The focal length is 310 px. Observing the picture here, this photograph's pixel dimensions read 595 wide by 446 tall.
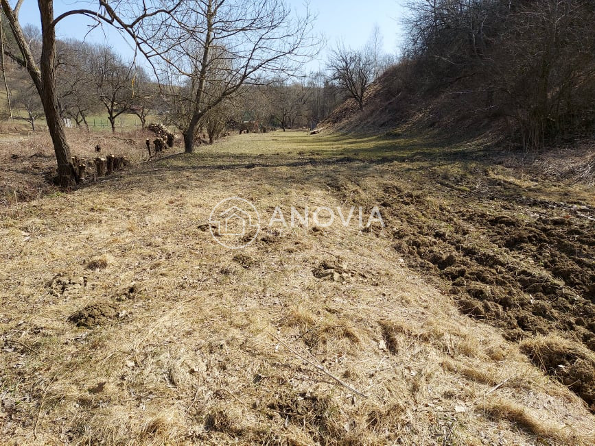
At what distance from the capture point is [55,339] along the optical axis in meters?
2.24

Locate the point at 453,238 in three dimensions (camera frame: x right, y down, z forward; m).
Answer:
(2.21, 0.22, 4.40)

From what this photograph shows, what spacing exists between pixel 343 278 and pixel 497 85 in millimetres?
9857

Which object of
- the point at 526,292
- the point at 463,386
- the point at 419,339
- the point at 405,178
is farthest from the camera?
the point at 405,178

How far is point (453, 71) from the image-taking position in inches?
785

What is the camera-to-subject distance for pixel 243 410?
5.91ft

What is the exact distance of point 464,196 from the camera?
6.04 meters

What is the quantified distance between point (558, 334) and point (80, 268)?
454cm

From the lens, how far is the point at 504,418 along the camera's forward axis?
6.03 ft

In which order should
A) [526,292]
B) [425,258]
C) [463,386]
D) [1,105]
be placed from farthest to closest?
[1,105]
[425,258]
[526,292]
[463,386]

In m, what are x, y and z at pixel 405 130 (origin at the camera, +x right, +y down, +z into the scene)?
(6.33, -5.41, 18.09)

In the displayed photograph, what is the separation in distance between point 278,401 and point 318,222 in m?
3.18

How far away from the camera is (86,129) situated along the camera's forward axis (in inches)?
820

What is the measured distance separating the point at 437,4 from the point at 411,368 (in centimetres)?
2434

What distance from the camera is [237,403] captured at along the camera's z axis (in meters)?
1.84

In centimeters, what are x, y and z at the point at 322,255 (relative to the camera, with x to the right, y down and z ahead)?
(30, 40, 374)

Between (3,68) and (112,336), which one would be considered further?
(3,68)

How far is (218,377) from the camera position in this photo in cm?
200

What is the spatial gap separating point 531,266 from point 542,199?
8.57 feet

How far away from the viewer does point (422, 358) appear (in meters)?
2.26

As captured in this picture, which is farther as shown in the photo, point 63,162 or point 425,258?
point 63,162

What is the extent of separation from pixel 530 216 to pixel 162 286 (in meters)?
5.21

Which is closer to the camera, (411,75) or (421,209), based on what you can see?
(421,209)
